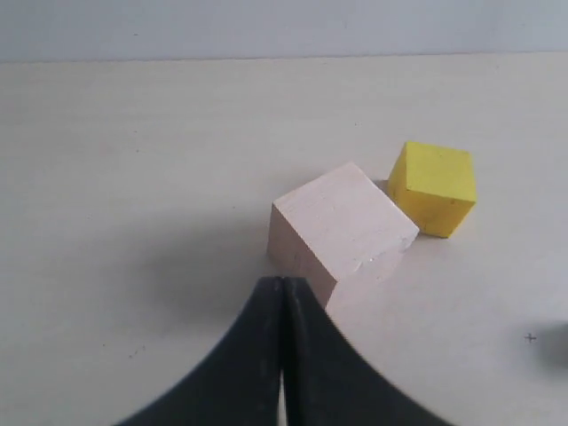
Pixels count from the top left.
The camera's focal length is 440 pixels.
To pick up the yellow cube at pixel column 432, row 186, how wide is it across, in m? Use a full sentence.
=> The true width of the yellow cube at pixel column 432, row 186 is 0.086 metres.
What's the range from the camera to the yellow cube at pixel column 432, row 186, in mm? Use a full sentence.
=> Seen from the camera, the yellow cube at pixel column 432, row 186 lies at a depth of 381 millimetres.
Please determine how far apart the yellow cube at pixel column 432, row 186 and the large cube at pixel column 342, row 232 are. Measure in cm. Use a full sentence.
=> The 3D distance between the yellow cube at pixel column 432, row 186 and the large cube at pixel column 342, row 232 comes to 11.2 centimetres.
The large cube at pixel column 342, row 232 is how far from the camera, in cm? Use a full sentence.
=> Measured from the camera, the large cube at pixel column 342, row 232 is 31.9 centimetres away.
